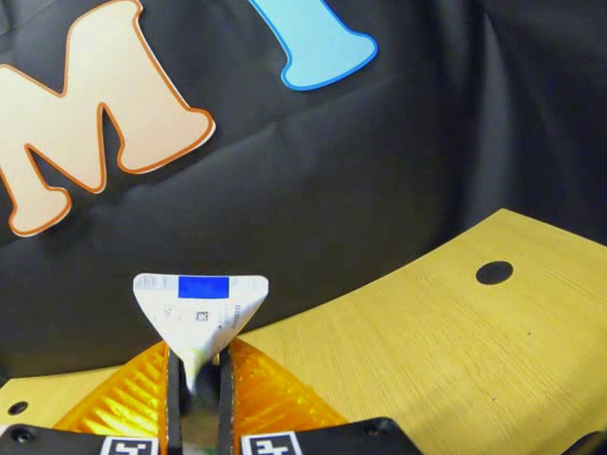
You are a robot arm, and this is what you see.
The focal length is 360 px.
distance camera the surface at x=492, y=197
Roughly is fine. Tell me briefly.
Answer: The surface at x=492, y=197 lies at roughly 62 cm from the camera.
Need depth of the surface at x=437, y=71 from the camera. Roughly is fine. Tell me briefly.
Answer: The surface at x=437, y=71 lies at roughly 53 cm from the camera.
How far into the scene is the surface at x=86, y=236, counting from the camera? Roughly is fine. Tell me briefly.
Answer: The z-distance from the camera to the surface at x=86, y=236 is 45 cm.
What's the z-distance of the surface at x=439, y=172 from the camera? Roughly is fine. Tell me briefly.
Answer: The depth of the surface at x=439, y=172 is 58 cm.
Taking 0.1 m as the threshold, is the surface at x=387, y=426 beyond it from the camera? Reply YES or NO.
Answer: NO
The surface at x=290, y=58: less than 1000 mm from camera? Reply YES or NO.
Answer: YES
